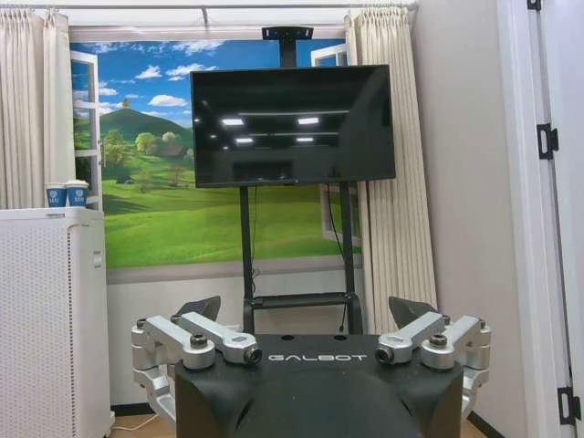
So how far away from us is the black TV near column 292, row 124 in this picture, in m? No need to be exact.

1.71m.

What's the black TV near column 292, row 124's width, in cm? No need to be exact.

56cm.

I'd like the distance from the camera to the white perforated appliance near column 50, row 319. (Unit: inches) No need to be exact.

54in.

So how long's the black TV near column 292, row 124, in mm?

951mm.

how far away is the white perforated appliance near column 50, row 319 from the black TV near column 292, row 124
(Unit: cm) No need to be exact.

131cm.

